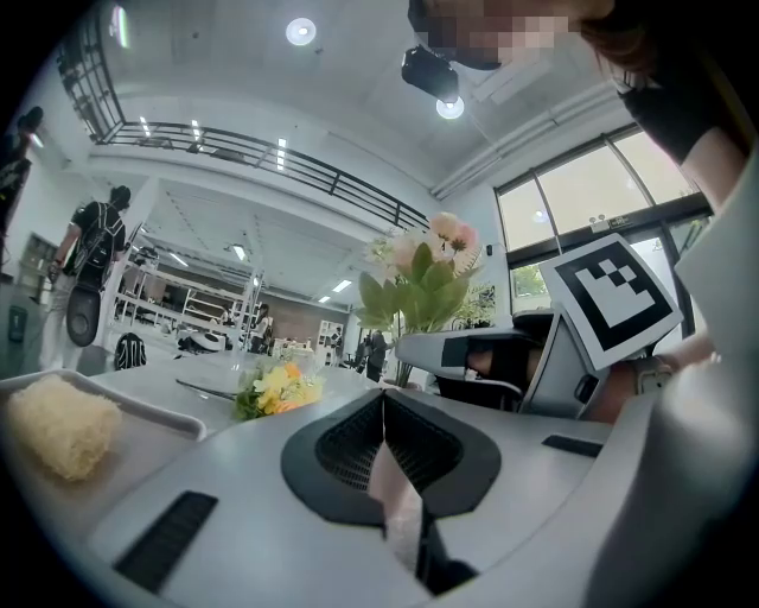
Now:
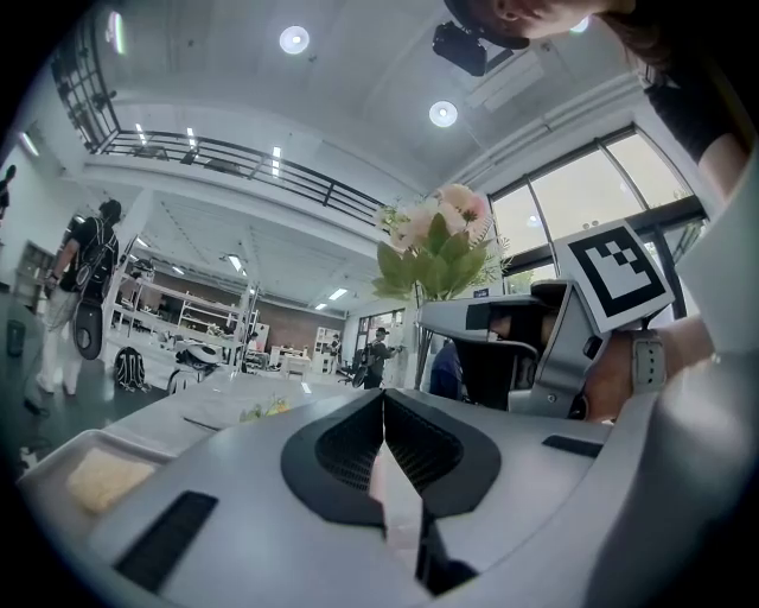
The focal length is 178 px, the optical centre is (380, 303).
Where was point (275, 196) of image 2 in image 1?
[281, 184]
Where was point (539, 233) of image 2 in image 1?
[545, 227]
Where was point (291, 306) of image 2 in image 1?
[294, 299]
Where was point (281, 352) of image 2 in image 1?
[284, 344]
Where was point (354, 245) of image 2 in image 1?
[360, 234]
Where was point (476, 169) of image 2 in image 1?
[482, 162]
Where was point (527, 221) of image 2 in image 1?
[533, 216]
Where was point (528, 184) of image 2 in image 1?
[535, 178]
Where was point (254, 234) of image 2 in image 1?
[259, 224]
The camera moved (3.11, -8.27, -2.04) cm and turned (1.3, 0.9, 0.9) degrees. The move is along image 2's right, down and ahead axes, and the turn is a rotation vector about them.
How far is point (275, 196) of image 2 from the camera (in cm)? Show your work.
In image 1: (281, 184)
Lens distortion: too large to triangulate
Depth by eye: about 188.6 cm
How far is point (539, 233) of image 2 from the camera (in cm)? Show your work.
In image 1: (545, 227)
Lens distortion: too large to triangulate
Depth by eye: about 221.0 cm
